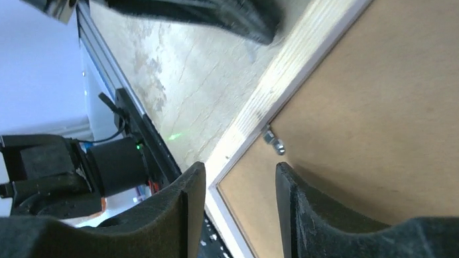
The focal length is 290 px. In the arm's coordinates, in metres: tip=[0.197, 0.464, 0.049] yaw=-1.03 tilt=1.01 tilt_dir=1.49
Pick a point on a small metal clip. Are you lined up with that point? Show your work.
Small metal clip: at (270, 138)
Going straight down, the gripper lands at: (274, 155)
Error right in the image ≈ -0.002 m
Error up in the image ≈ 0.010 m
Image right, in the arm's axes = (cos(yaw), sin(yaw)) = (cos(-1.03), sin(-1.03)) = (0.515, -0.857)
Image up, in the arm's axes = (-sin(yaw), cos(yaw)) = (0.857, 0.515)
Move = error right × image right + error up × image up = -0.002 × (0.515, -0.857) + 0.010 × (0.857, 0.515) = (0.008, 0.007) m
New position = tip + move = (0.197, 0.464) + (0.008, 0.007) = (0.205, 0.471) m
Distance to move = √(0.008² + 0.007²) = 0.011 m
Lined up (within 0.02 m)? 0.011 < 0.02, so yes
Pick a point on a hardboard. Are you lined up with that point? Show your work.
Hardboard: at (395, 126)
Going straight down, the gripper lands at: (274, 155)
Error right in the image ≈ 0.062 m
Error up in the image ≈ 0.035 m
Image right, in the arm's axes = (cos(yaw), sin(yaw)) = (cos(-1.03), sin(-1.03)) = (0.515, -0.857)
Image up, in the arm's axes = (-sin(yaw), cos(yaw)) = (0.857, 0.515)
Move = error right × image right + error up × image up = 0.062 × (0.515, -0.857) + 0.035 × (0.857, 0.515) = (0.062, -0.035) m
New position = tip + move = (0.197, 0.464) + (0.062, -0.035) = (0.259, 0.429) m
Distance to move = √(0.062² + (-0.035)²) = 0.071 m
Lined up (within 0.02 m)? 0.071 ≥ 0.02, so no
